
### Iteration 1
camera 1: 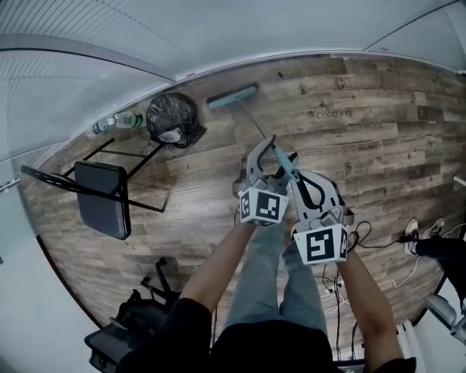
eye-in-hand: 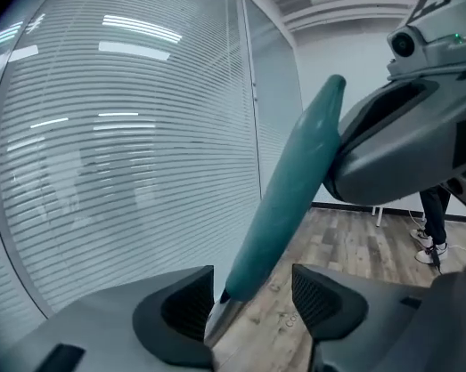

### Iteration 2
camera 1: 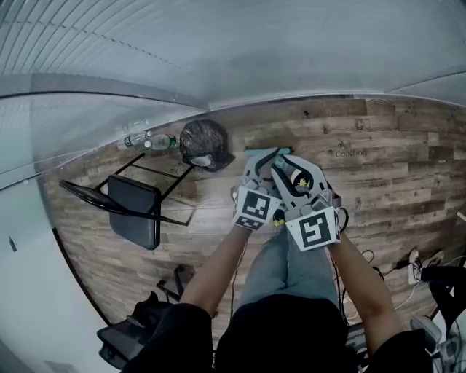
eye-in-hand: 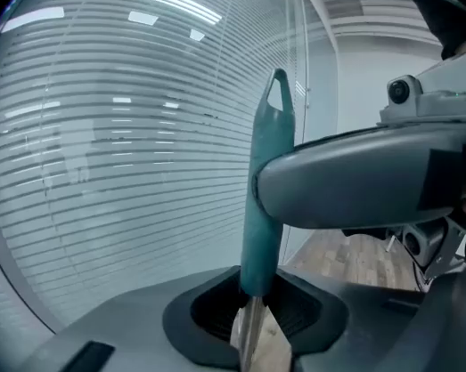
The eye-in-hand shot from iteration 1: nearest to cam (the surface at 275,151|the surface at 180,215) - The surface at 180,215.
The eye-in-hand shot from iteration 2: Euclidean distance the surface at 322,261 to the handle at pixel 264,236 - 1227 millimeters.
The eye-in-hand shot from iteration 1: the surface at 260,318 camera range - 448 millimeters.
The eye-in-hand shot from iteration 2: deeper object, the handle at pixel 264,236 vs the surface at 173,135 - The surface at 173,135.
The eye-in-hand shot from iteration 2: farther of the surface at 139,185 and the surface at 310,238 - The surface at 310,238.
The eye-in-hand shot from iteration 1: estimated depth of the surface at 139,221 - 390 millimeters.
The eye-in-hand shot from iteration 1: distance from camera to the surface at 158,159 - 441 millimeters.
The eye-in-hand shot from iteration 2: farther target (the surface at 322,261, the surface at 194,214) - The surface at 322,261.
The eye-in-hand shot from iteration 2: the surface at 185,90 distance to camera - 280 millimeters.
